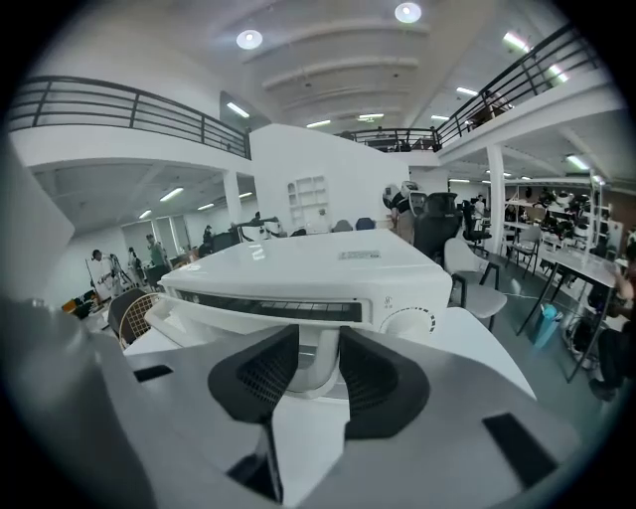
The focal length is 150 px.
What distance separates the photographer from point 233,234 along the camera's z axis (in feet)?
8.820

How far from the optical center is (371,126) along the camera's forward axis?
21.039 feet

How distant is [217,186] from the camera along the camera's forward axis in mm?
4109

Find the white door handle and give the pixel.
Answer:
(316, 362)

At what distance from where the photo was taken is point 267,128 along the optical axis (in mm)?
3128

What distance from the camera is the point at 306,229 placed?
3.496 metres

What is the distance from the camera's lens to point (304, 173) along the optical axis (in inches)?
131.32

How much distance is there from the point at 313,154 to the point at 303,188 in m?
0.859

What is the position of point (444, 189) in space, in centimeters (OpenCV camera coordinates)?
(532.2, -270.8, 490.8)

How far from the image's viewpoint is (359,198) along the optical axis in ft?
11.101

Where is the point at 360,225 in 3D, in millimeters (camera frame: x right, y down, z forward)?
(991, -673, 3428)

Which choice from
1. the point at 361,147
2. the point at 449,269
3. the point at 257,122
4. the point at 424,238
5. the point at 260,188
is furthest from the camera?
the point at 257,122

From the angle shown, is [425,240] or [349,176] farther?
[349,176]

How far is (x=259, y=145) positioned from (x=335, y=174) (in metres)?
2.155

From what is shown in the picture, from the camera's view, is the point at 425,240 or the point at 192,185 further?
the point at 192,185

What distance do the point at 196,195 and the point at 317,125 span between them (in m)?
6.562

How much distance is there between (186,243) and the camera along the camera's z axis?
598.6 centimetres

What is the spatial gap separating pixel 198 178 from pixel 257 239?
8.576ft
